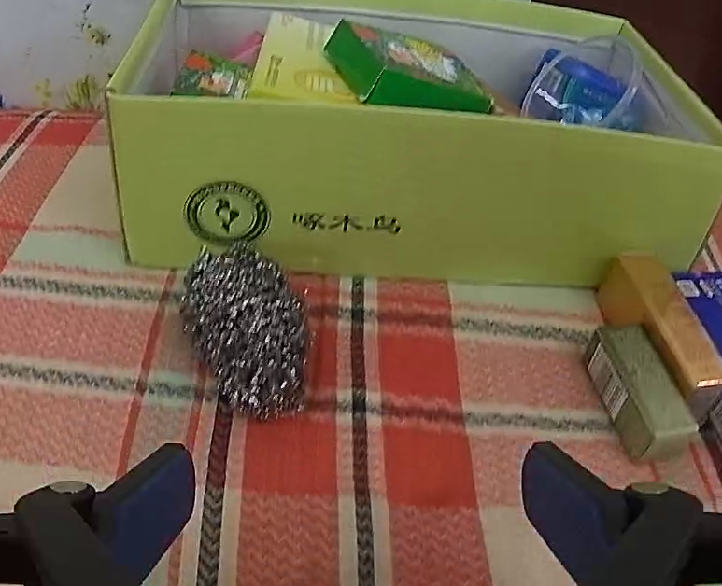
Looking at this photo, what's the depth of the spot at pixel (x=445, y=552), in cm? Around 22 centimeters.
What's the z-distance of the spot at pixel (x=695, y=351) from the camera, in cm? Around 27 centimeters.
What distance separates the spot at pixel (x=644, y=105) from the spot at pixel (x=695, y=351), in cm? Around 16 centimeters.
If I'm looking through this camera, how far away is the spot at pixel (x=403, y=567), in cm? Around 22 centimeters.
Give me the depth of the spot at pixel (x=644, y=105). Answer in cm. Around 37 centimeters.
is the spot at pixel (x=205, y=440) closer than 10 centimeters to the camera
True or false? False.
